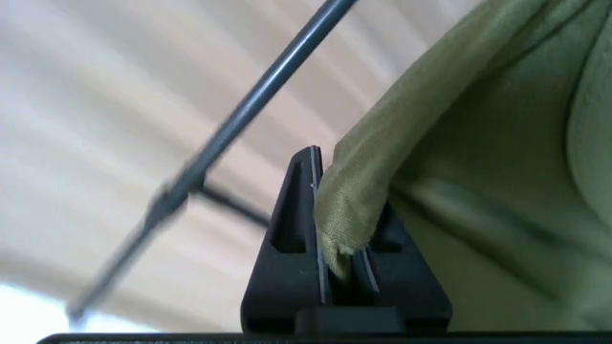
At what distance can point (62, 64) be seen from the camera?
23.90 inches

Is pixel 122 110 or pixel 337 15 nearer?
pixel 337 15

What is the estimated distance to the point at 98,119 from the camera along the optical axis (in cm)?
68.2

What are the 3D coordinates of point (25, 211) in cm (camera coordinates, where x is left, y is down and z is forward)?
(70.7, 10.0, 79.8)

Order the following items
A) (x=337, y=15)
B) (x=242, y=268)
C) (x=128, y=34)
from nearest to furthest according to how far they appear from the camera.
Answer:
(x=337, y=15) → (x=128, y=34) → (x=242, y=268)

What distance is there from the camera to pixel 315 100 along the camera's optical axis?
710 mm

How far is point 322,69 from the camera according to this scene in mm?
668

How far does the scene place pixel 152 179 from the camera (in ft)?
2.56

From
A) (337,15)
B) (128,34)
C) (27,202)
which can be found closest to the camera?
(337,15)

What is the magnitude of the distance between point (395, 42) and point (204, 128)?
459 mm

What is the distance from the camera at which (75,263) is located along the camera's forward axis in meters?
0.93

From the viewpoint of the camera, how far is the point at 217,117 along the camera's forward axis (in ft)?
2.31

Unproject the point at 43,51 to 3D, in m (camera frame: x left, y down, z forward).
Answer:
(0.487, -0.231, 0.589)

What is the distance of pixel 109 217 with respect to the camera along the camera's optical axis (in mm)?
836

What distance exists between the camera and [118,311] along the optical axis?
3.510ft

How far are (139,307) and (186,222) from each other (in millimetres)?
460

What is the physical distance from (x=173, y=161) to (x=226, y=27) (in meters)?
0.34

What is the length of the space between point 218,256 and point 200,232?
0.379ft

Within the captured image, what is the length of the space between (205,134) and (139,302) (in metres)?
0.72

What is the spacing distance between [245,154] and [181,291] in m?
0.60

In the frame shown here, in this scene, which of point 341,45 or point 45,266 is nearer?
point 341,45

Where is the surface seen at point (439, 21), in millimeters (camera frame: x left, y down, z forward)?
(-286, -313, 639)
